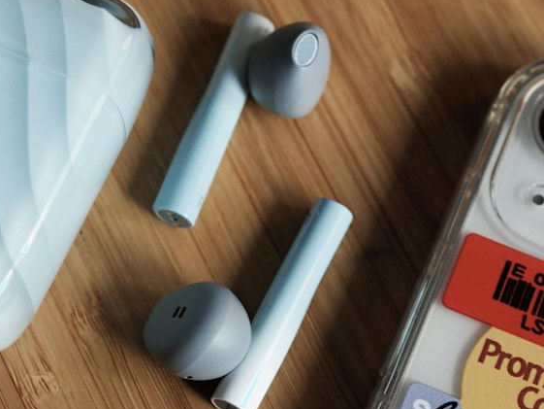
Quick one: is the white wireless earbud seen at (225,323) under 2.7 cm wide? -> yes
width of the gray earbud tip seen at (198,331)? Reply in plain English. -> The gray earbud tip seen at (198,331) has a width of 1.6 cm.
